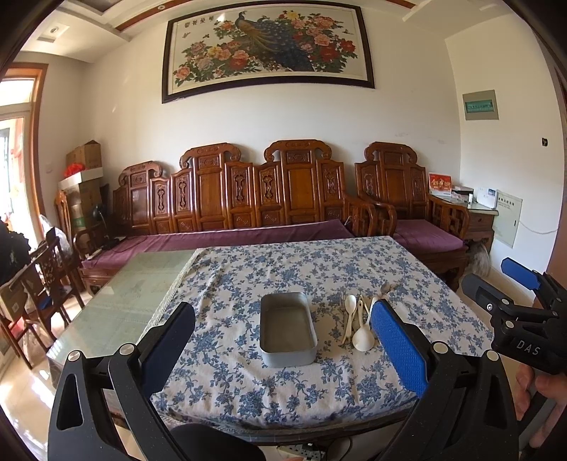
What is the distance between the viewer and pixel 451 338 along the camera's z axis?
0.398m

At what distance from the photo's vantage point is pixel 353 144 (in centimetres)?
159.3

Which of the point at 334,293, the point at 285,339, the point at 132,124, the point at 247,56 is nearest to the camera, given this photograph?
the point at 285,339

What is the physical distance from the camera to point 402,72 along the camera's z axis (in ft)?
4.335

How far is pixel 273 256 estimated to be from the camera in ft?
3.024

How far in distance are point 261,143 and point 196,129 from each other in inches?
22.43

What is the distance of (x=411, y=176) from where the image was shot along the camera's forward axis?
1.598 meters

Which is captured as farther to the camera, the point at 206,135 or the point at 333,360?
the point at 206,135

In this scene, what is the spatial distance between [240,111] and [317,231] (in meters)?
1.124

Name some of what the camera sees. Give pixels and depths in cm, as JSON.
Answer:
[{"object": "empty grey metal tray", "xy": [288, 330], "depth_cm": 52.3}, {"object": "blue-flowered tablecloth", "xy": [284, 273], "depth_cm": 78.4}]

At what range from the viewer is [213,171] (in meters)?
1.603

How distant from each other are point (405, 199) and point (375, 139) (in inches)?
22.44

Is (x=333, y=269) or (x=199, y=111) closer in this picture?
(x=333, y=269)

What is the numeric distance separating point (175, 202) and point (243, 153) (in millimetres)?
694

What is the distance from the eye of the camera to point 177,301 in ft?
2.091

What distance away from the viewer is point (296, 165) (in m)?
1.603

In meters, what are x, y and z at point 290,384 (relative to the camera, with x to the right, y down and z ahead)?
(0.014, 0.289, 0.371)

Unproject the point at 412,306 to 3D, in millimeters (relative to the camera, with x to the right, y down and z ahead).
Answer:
(384, 195, 545)
